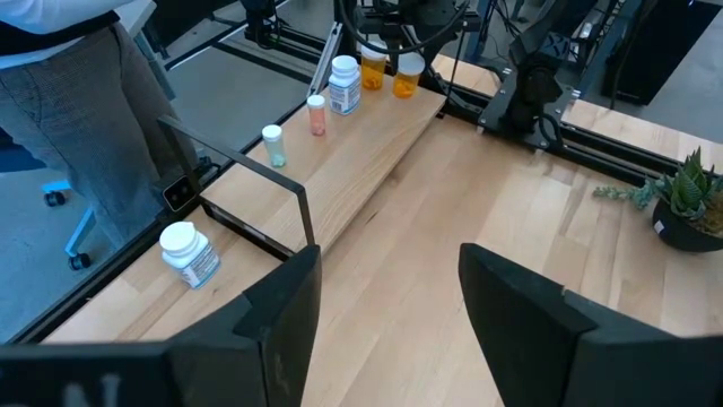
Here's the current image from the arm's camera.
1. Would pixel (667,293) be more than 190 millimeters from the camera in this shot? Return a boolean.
True
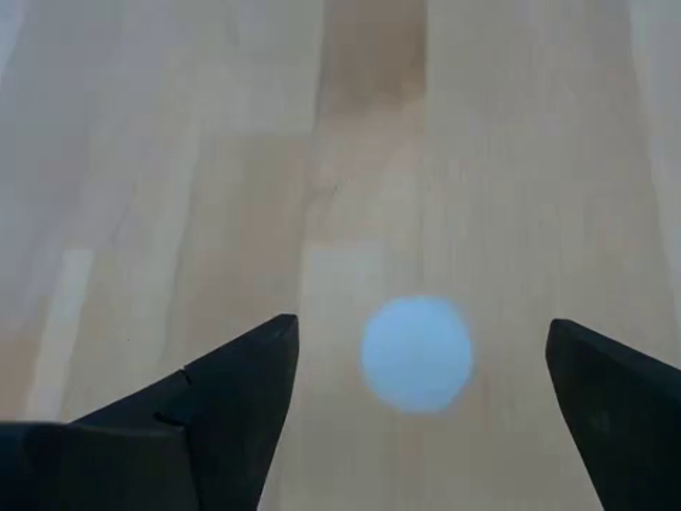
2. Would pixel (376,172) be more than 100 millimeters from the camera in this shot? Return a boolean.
True
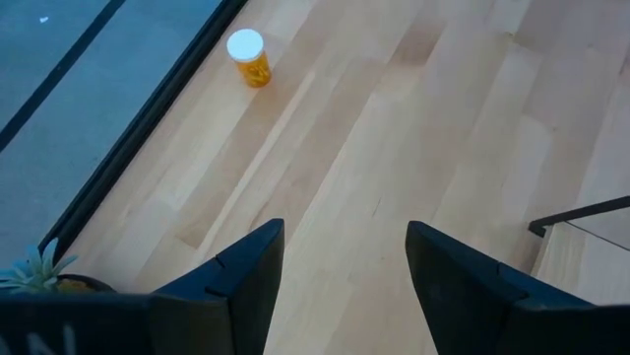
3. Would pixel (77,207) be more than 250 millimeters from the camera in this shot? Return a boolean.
True
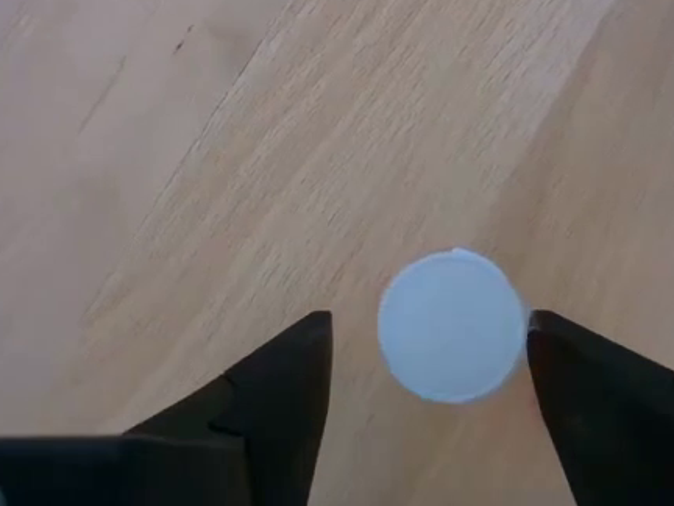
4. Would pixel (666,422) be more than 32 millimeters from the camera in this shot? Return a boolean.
True
